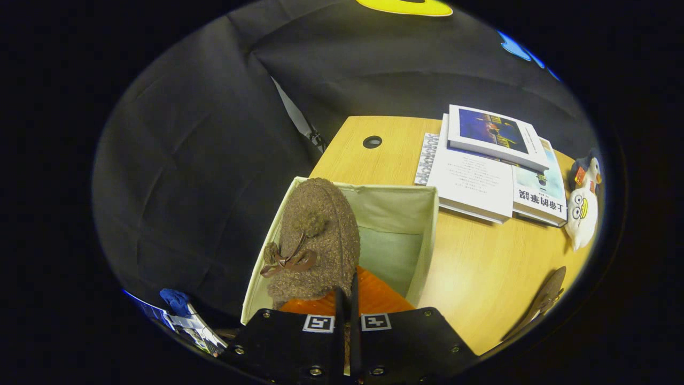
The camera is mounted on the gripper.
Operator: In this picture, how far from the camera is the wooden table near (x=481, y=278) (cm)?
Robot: 21.7 cm
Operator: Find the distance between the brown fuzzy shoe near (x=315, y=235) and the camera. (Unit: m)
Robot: 0.130 m
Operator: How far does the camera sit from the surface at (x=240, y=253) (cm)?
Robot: 72.8 cm
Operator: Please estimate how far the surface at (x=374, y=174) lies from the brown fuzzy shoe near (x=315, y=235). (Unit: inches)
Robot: 13.2 in
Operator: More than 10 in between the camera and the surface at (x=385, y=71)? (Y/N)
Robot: Y
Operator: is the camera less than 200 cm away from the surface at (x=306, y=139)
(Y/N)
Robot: Y
